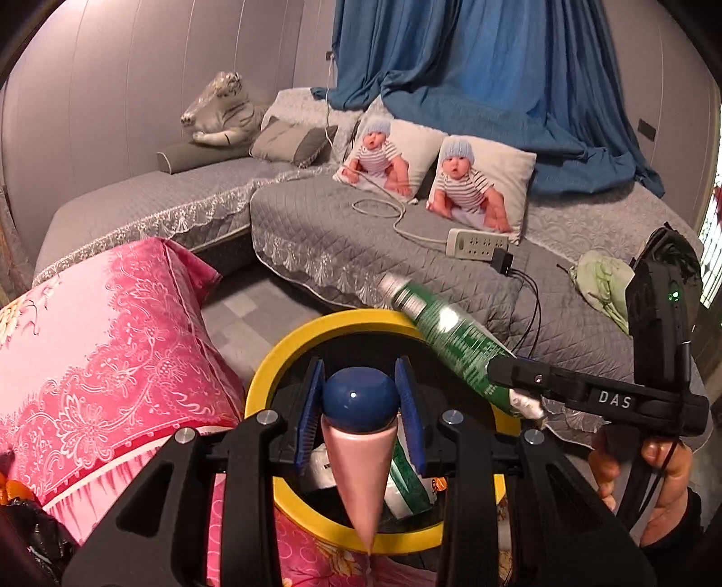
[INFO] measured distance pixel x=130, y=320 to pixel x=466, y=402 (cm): 40.0
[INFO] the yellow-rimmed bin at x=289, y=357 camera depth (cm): 27.9
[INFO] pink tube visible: Yes
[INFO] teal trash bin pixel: No teal trash bin in this image
